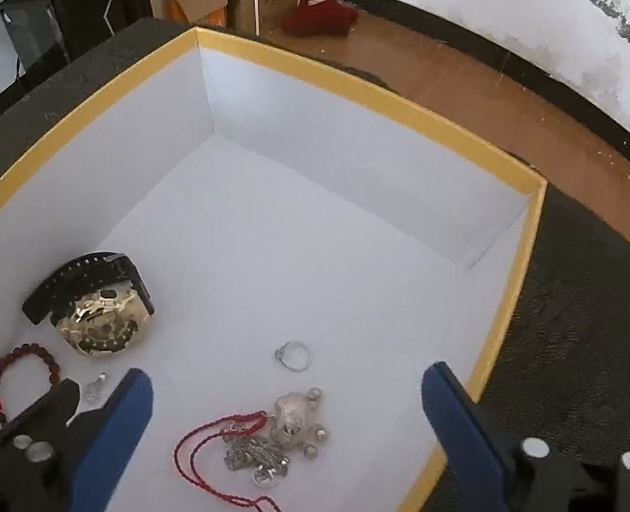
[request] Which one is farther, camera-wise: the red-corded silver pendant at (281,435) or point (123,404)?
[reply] I'd go with the red-corded silver pendant at (281,435).
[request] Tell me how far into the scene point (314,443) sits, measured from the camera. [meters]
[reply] I'd estimate 0.201 meters.
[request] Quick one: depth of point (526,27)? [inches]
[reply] Roughly 40.6 inches.
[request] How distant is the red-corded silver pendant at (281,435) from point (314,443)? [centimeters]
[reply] Approximately 2.0 centimeters.
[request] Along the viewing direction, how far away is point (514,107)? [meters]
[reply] Point (514,107) sits about 1.125 meters away.
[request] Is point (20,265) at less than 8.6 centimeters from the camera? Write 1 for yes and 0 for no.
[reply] 0
